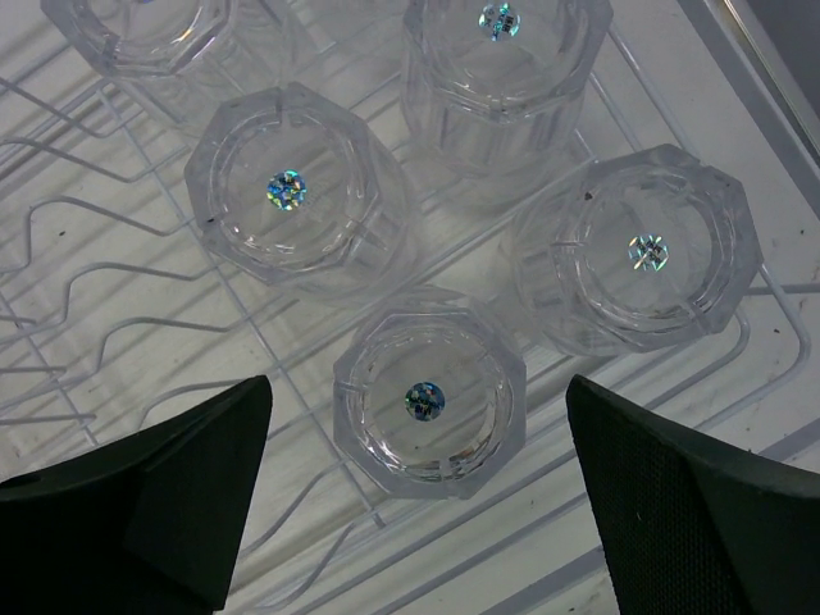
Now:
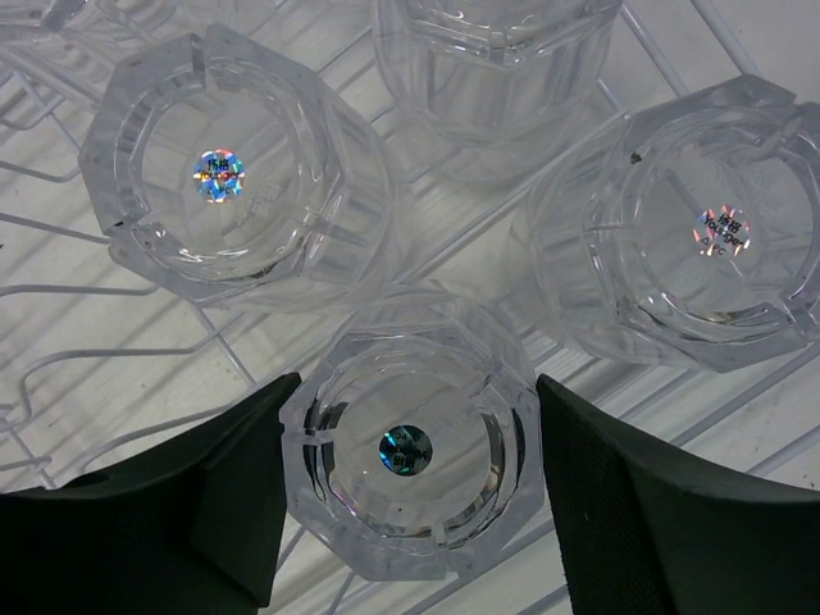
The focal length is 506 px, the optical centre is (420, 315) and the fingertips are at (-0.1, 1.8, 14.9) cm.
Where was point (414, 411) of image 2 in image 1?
[432, 372]
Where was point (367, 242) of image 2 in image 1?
[387, 248]
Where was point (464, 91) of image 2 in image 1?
[467, 136]
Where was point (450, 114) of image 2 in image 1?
[455, 152]
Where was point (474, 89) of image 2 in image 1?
[475, 135]
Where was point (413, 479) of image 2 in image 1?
[428, 424]
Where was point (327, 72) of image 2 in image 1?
[357, 107]
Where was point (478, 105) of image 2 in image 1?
[477, 148]
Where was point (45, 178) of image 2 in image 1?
[114, 177]
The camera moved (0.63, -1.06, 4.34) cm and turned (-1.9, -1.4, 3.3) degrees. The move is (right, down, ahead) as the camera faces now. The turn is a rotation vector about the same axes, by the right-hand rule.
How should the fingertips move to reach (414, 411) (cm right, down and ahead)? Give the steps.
Match in image 1: (432, 372)
Lens distortion: small
With the camera's turn undone = (432, 372) rotated by (1.9, 1.4, -3.3) degrees = (447, 354)
Shift in y = 354 - 411 = -57 px
Pixels from centre = 354 - 315 = 39 px
Depth = (focal length * move down - pixels from centre * move ahead) / shift = (506 * (-1.06) - 39 * 4.34) / (-57) = (-536.36 - 169.26) / (-57) = -705.62 / (-57) = 12.4 cm
Right of the camera = (x - centre x) * depth / focal length = (414 - 420) * 12.4 / 506 = -0.1 cm
Down from the camera = (y - centre y) * depth / focal length = (411 - 315) * 12.4 / 506 = 2.4 cm
From the fingertips = (right, down, depth) - fingertips = (-0.1, 2.4, 12.4) - (-0.1, 1.8, 14.9) = (0.0, 0.6, -2.5) cm
If I closed now, would that point be between the fingertips? maybe
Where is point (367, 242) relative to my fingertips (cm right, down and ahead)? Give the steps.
Match in image 1: (387, 248)
Lens distortion: small
With the camera's turn undone = (387, 248) rotated by (1.9, 1.4, -3.3) degrees = (395, 233)
Shift in x = 395 - 367 = 28 px
Pixels from centre = 395 - 420 = -25 px
Depth = (focal length * move right - pixels from centre * move ahead) / shift = (506 * 0.63 - (-25) * 4.34) / 28 = (318.78 - (-108.5)) / 28 = 427.28 / 28 = 15.3 cm
Right of the camera = (x - centre x) * depth / focal length = (367 - 420) * 15.3 / 506 = -1.6 cm
Down from the camera = (y - centre y) * depth / focal length = (242 - 315) * 15.3 / 506 = -2.2 cm
From the fingertips = (right, down, depth) - fingertips = (-1.6, -2.2, 15.3) - (-0.1, 1.8, 14.9) = (-1.5, -4.0, 0.4) cm
If I closed now, would that point be between the fingertips? no
